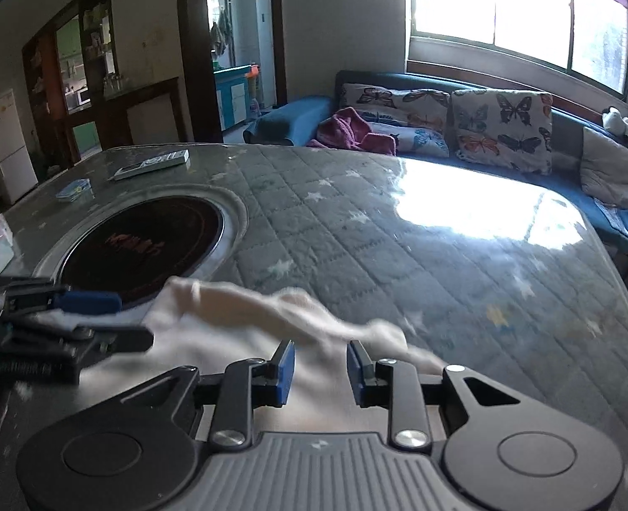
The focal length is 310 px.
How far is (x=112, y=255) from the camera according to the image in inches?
13.01

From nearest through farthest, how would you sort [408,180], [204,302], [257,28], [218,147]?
[204,302]
[408,180]
[218,147]
[257,28]

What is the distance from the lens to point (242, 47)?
11.413 feet

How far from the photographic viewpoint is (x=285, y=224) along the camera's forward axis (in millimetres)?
350

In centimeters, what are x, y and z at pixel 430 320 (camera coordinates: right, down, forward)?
(9.3, 5.1, 23.2)

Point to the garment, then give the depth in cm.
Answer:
(219,338), 20.1 cm

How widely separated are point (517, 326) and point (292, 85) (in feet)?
6.783

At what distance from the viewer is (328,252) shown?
1.010 ft

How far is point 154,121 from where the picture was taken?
89.95 inches

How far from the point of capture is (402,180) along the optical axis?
0.436 metres

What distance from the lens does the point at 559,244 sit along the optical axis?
1.008 feet

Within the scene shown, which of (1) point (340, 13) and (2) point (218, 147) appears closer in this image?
(2) point (218, 147)

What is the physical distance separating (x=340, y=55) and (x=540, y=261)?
6.134 feet

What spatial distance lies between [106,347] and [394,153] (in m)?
1.374

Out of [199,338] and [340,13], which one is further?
[340,13]

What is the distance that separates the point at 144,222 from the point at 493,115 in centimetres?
170.6

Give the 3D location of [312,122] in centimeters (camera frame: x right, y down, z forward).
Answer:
(-1.1, -64.9, 142.5)

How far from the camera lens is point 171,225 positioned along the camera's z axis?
0.375m
